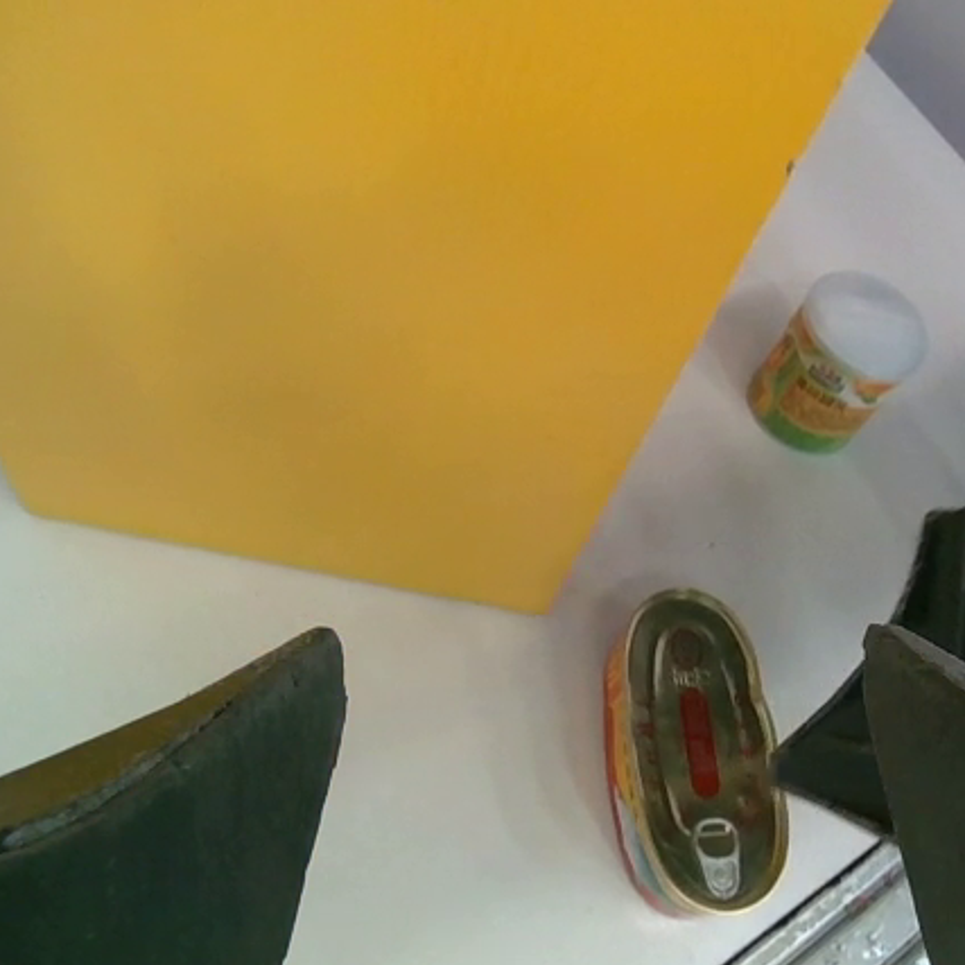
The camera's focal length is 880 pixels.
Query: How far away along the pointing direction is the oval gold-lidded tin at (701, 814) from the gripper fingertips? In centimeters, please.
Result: 7.2 centimeters ahead.
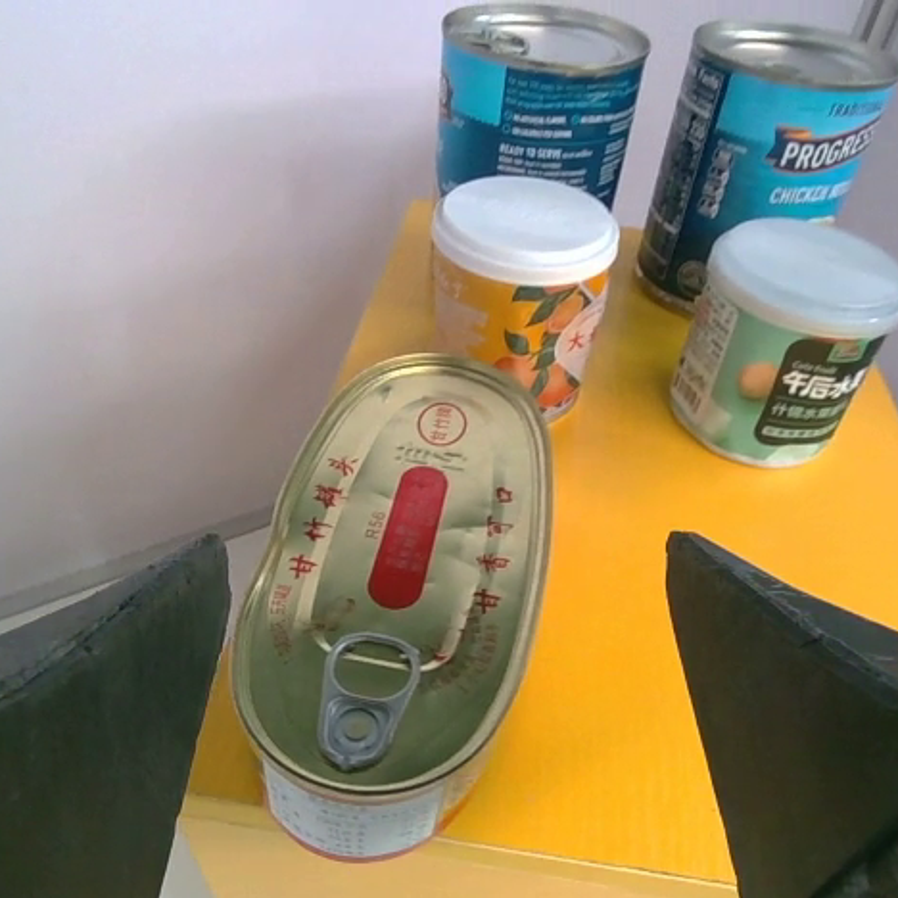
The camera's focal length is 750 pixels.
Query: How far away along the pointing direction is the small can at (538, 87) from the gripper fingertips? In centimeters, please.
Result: 20.5 centimeters ahead.
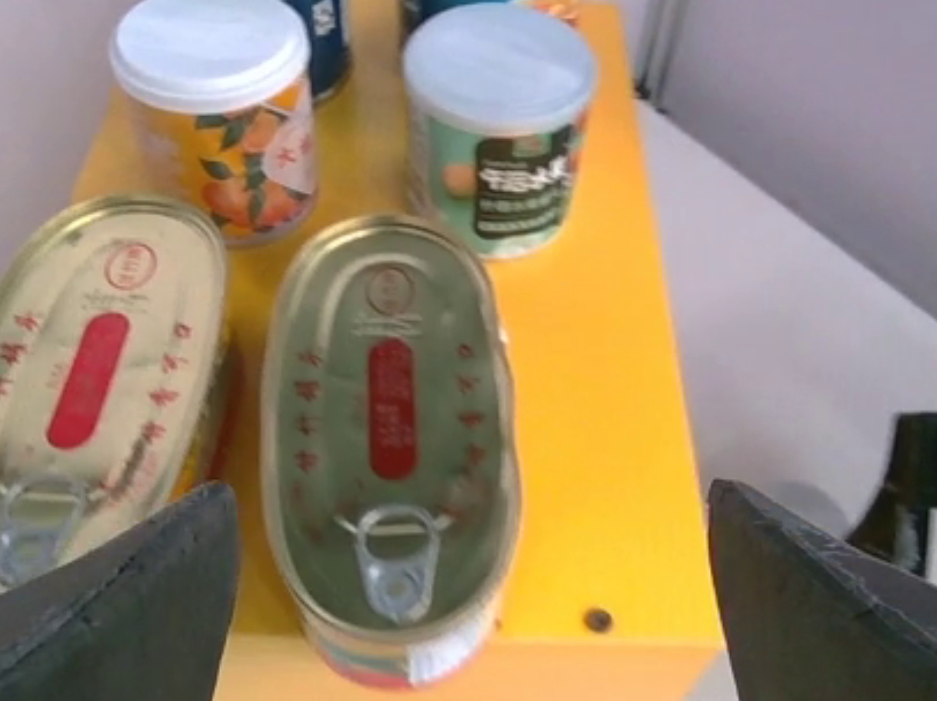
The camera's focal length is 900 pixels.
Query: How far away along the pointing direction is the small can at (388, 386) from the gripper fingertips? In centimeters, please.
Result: 9.1 centimeters ahead.
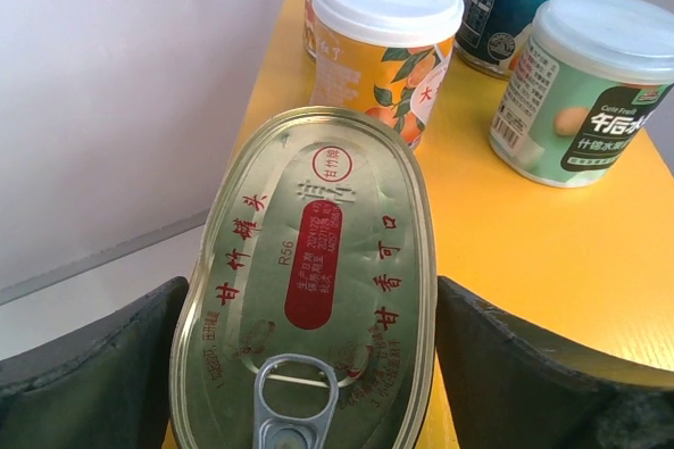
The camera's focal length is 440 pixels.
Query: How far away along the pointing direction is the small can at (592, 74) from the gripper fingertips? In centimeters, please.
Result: 8.5 centimeters ahead.
